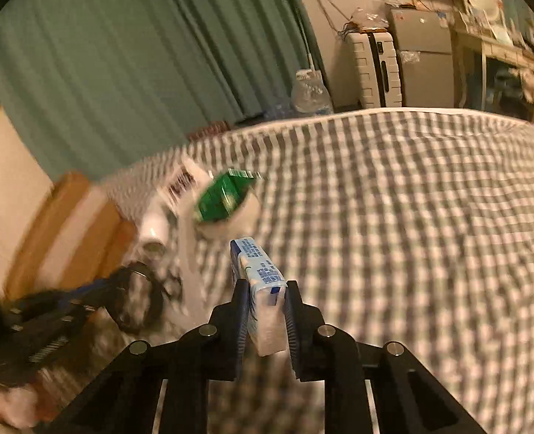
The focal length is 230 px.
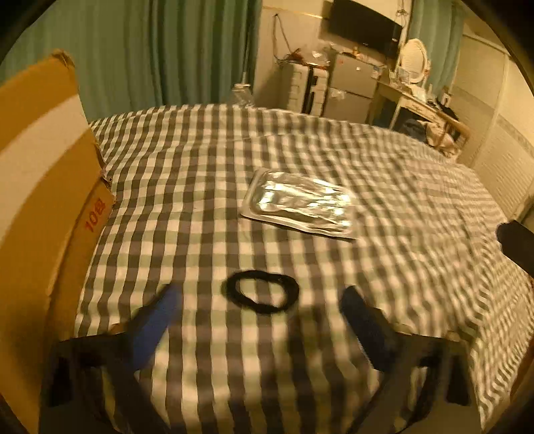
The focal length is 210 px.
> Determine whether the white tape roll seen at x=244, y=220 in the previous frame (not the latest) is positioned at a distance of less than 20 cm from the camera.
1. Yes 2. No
2. No
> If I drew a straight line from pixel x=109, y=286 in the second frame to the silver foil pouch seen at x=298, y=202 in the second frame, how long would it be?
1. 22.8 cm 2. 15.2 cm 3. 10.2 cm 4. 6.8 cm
2. 15.2 cm
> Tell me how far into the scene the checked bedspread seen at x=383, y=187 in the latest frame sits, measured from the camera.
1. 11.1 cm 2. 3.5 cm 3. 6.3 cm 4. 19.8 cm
4. 19.8 cm
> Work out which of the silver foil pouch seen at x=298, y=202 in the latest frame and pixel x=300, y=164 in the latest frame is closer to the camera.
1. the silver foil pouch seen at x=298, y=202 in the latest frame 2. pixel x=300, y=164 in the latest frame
1. the silver foil pouch seen at x=298, y=202 in the latest frame
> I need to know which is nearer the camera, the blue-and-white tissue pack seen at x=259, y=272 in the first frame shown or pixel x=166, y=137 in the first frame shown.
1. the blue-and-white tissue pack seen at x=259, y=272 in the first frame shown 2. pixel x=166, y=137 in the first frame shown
1. the blue-and-white tissue pack seen at x=259, y=272 in the first frame shown
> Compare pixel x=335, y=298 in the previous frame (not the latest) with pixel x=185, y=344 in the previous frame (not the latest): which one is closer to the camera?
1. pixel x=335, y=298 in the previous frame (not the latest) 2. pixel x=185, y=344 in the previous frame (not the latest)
2. pixel x=185, y=344 in the previous frame (not the latest)
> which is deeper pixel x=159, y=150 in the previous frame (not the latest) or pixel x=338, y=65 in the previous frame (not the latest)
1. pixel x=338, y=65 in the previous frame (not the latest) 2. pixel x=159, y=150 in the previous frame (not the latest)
1. pixel x=338, y=65 in the previous frame (not the latest)
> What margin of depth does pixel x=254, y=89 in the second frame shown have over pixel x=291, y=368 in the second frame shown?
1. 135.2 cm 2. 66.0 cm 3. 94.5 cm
1. 135.2 cm
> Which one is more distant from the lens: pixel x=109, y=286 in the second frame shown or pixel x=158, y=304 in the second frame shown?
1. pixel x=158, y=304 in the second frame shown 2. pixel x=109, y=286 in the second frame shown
2. pixel x=109, y=286 in the second frame shown
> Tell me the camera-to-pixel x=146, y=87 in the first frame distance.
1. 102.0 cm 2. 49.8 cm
1. 102.0 cm
